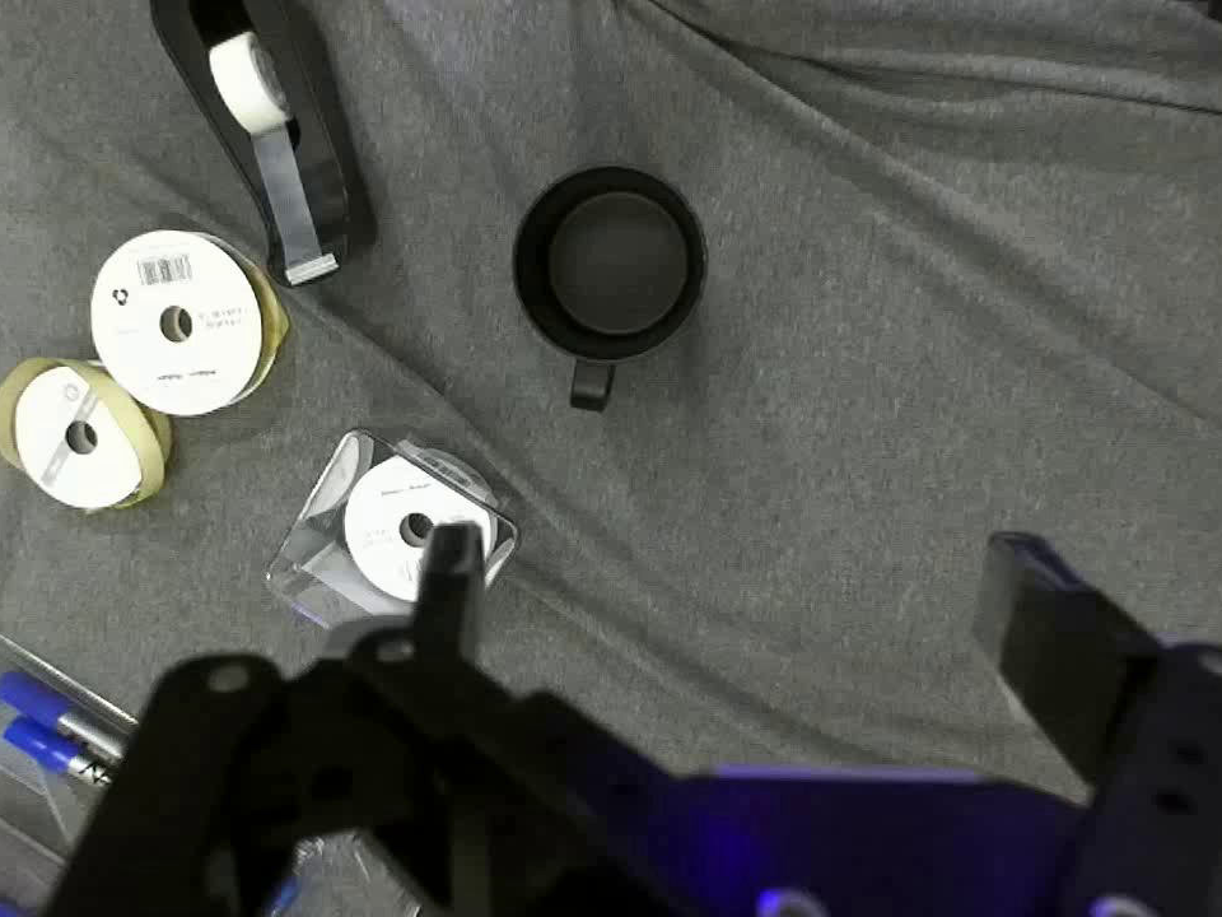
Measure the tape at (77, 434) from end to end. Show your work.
Physical size ~ 10.7 cm
Opposite edges: (3, 379), (155, 491)
Size in pixels = sqrt((155 - 3)**2 + (491 - 379)**2) = 189 px
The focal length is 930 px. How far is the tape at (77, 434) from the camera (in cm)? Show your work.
Depth = focal length * physical size / size in pixels = 930 * 10.7 / 189 = 52.7 cm
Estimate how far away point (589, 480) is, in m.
0.512
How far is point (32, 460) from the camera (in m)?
0.543
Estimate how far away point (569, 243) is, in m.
0.473
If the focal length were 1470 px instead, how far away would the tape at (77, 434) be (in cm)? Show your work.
Depth = focal length * physical size / size in pixels = 1470 * 10.7 / 189 = 83.2 cm
